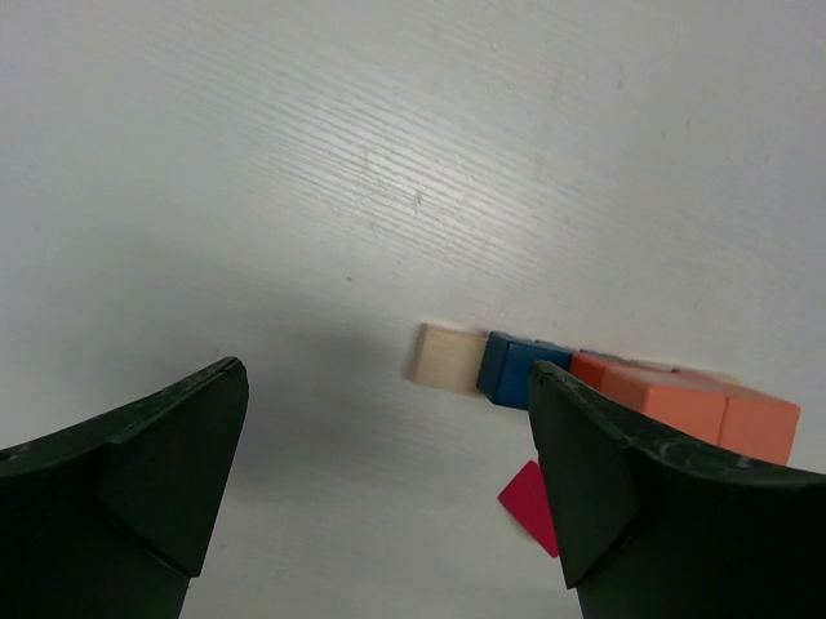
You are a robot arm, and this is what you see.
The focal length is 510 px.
Q1. Work out how far the orange cube at pixel (687, 405) is from the camera's viewpoint. [cm]
A1. 17.1

Q2. Work out how far the blue block at pixel (509, 360) is from the camera's viewpoint. [cm]
A2. 22.4

Q3. Work out how far the red block at pixel (523, 497) is from the camera's viewpoint. [cm]
A3. 27.4

Q4. Is the orange cube at pixel (687, 405) leftward or rightward of the gripper?
A4. right

Q5. What's the horizontal offset of the blue block at pixel (509, 360) from the tool tip in this view (cm)? Count right as positive.
A5. 5.2

